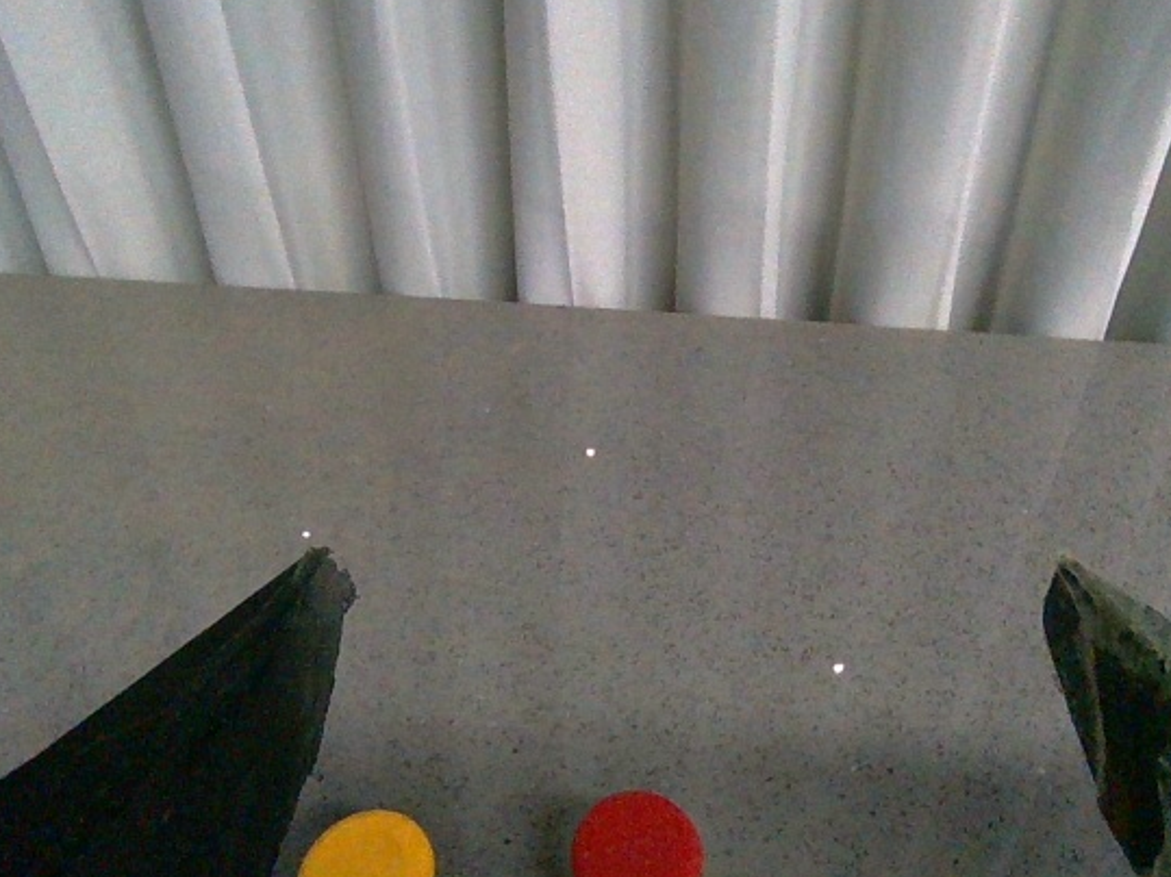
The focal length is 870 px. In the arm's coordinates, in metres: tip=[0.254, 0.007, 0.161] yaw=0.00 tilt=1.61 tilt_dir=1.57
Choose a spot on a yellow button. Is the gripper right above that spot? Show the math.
Yellow button: at (366, 869)
Spot straight below the gripper: below the picture
Error right in the picture ~ -0.073 m
Error up in the picture ~ 0.071 m
Picture right, in the arm's axes = (cos(yaw), sin(yaw)) = (cos(0.00), sin(0.00)) = (1.000, 0.000)
Picture up, in the arm's axes = (-sin(yaw), cos(yaw)) = (0.000, 1.000)
Move = error right * picture right + error up * picture up = -0.073 * (1.000, 0.000) + 0.071 * (0.000, 1.000) = (-0.073, 0.071) m
New position = tip + move = (0.254, 0.007) + (-0.073, 0.071) = (0.181, 0.078) m
Distance to move = sqrt((-0.073)**2 + 0.071**2) = 0.102 m
Lined up (within 0.02 m)? 0.102 >= 0.02, so no
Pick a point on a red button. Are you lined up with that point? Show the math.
Red button: at (635, 852)
Spot straight below the gripper: below the picture
Error right in the picture ~ 0.002 m
Error up in the picture ~ 0.077 m
Picture right, in the arm's axes = (cos(yaw), sin(yaw)) = (cos(0.00), sin(0.00)) = (1.000, 0.000)
Picture up, in the arm's axes = (-sin(yaw), cos(yaw)) = (0.000, 1.000)
Move = error right * picture right + error up * picture up = 0.002 * (1.000, 0.000) + 0.077 * (0.000, 1.000) = (0.002, 0.077) m
New position = tip + move = (0.254, 0.007) + (0.002, 0.077) = (0.256, 0.084) m
Distance to move = sqrt(0.002**2 + 0.077**2) = 0.077 m
Lined up (within 0.02 m)? 0.077 >= 0.02, so no
